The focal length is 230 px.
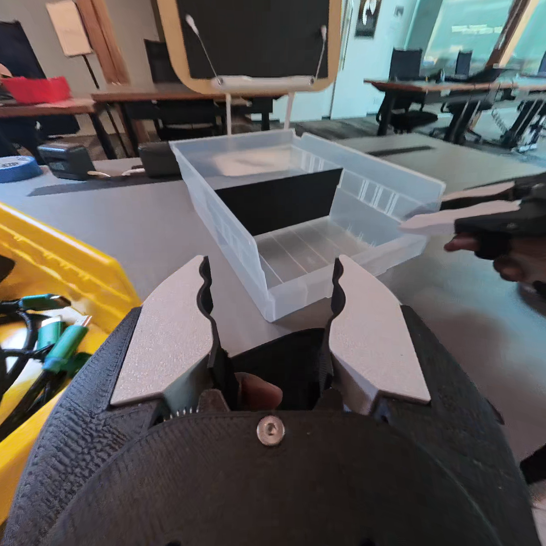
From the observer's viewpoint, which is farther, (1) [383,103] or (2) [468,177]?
(1) [383,103]

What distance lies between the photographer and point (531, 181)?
0.672 feet

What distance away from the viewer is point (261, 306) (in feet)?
0.726

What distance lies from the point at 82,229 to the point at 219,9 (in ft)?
1.405

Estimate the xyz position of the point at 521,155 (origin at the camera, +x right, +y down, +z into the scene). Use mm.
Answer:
(3199, -1509, 2947)

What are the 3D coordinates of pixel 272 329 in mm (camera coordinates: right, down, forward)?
(-1, 54, 219)

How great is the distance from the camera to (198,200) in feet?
0.998

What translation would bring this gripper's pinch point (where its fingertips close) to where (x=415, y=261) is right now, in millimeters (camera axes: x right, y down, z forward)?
(184, -5, 152)

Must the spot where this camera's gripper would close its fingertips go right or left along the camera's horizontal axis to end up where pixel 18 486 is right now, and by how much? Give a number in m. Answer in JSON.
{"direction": "left", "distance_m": 0.049}

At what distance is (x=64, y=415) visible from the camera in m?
0.056

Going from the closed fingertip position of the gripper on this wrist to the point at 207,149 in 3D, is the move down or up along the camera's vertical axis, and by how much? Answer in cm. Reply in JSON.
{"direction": "up", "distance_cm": 18.8}

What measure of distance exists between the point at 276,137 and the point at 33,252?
1.175 ft

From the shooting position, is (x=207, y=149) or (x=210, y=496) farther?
(x=207, y=149)

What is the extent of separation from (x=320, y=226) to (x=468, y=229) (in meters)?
0.179

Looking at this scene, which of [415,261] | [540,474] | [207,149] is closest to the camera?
[540,474]

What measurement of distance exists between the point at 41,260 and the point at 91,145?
4.176m

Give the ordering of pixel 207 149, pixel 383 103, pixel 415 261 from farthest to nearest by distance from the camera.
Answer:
pixel 383 103 > pixel 207 149 > pixel 415 261

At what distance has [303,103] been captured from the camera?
436.7 centimetres

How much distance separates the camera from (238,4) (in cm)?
39.1

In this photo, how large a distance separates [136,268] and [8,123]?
1.739m

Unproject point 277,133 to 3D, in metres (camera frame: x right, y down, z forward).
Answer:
(0.008, -0.235, 0.386)

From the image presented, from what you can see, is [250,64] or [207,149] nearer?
[207,149]

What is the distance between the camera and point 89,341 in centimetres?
20.1

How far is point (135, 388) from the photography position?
0.061 meters

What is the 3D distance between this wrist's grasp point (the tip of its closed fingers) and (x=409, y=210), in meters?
0.203

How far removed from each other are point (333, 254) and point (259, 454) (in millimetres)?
275

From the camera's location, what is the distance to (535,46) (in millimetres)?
3651
